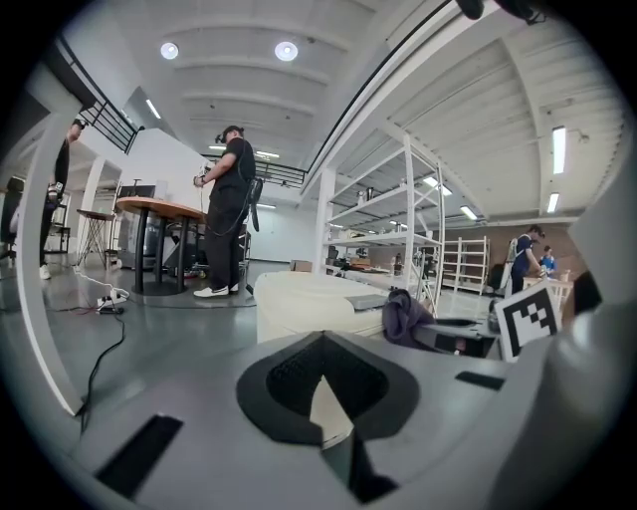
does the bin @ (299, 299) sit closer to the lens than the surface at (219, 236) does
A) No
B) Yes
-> B
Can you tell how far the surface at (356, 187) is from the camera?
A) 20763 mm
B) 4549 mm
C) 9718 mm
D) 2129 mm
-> D
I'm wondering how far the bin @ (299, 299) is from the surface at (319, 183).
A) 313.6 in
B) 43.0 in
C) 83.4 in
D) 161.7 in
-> D
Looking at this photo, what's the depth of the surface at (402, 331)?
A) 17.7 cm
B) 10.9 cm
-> A
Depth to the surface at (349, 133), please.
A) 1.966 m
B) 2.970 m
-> A
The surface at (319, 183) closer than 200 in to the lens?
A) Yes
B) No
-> A
